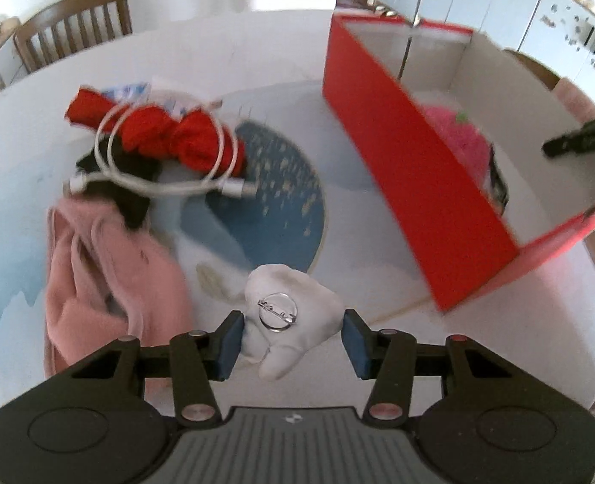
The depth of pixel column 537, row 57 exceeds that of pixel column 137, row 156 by 96.6 cm.
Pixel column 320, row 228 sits 26.0 cm from the camera.
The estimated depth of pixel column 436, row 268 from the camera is 22.4 cm.
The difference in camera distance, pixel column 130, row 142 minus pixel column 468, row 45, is -8.0 cm.
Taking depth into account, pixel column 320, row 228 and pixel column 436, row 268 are 9.8 cm apart.
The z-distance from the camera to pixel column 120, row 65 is 38.5 cm.
